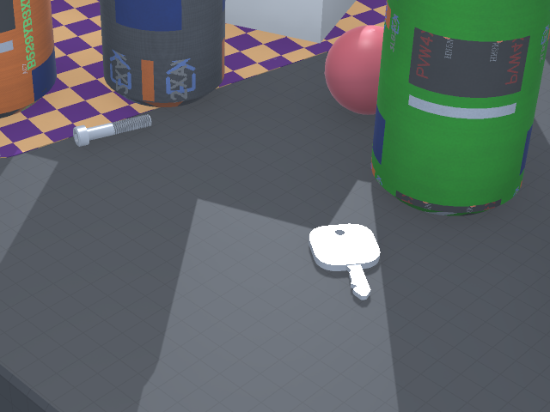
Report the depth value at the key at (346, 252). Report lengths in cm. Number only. 47.5
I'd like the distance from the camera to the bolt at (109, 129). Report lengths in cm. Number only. 54.1
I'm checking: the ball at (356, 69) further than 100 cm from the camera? No.
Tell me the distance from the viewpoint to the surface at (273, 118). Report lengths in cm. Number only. 56.7
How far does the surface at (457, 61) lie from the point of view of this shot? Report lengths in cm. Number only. 45.5
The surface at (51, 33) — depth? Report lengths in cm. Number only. 56.2
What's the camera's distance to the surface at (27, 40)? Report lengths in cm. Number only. 53.9
